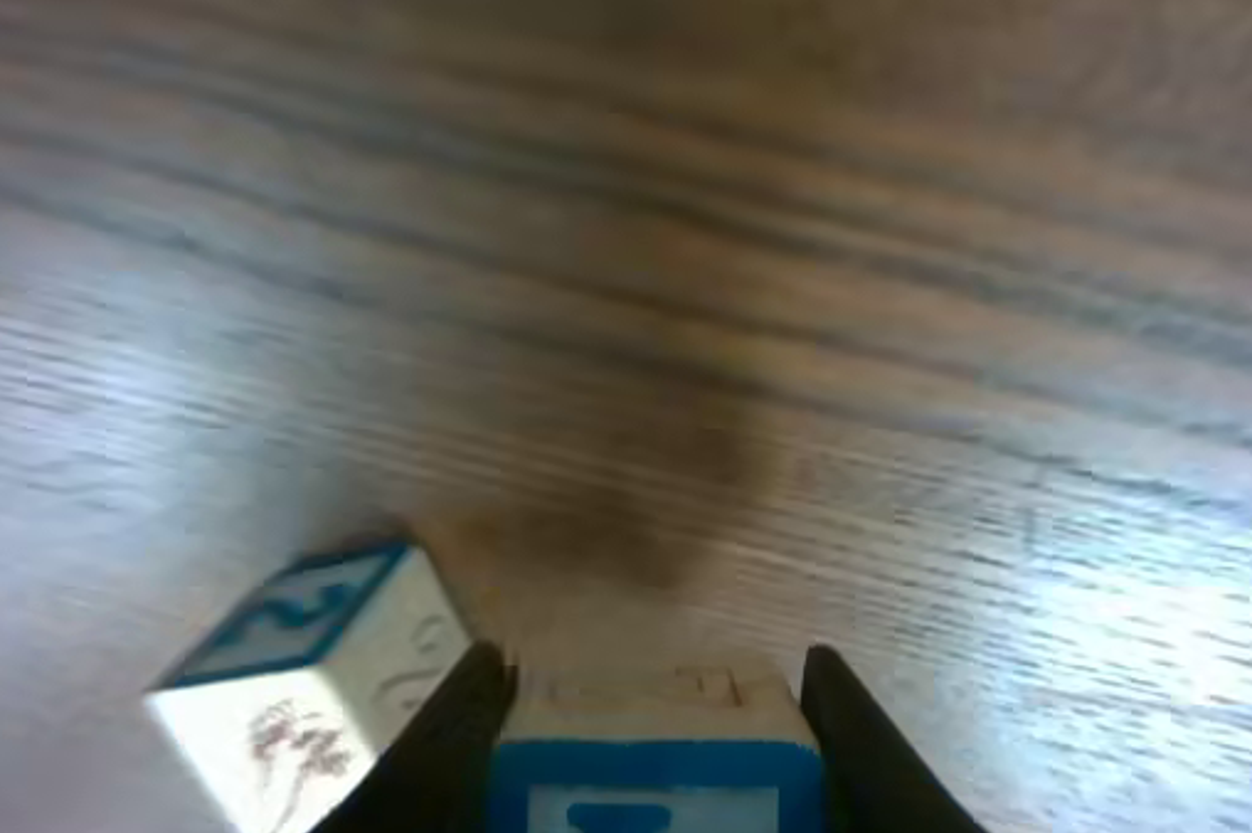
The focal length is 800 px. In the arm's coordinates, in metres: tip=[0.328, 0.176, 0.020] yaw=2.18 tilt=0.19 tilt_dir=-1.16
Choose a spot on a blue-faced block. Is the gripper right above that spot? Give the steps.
Blue-faced block: pixel (654, 770)
Where the gripper would land: (682, 567)
Error right in the image: about 0.004 m
Error up in the image: about 0.012 m (measured in the arm's xy plane; from this camera angle, the point appears below the landing spot)
Image right, in the arm's axes = (cos(yaw), sin(yaw)) = (cos(2.18), sin(2.18)) = (-0.572, 0.820)
Image up, in the arm's axes = (-sin(yaw), cos(yaw)) = (-0.820, -0.572)
Move = error right * image right + error up * image up = 0.004 * (-0.572, 0.820) + 0.012 * (-0.820, -0.572) = (-0.012, -0.004) m
New position = tip + move = (0.328, 0.176) + (-0.012, -0.004) = (0.316, 0.172) m
Length of the move = sqrt((-0.012)^2 + (-0.004)^2) = 0.013 m
Lined up (within 0.02 m)? 0.013 < 0.02, so yes
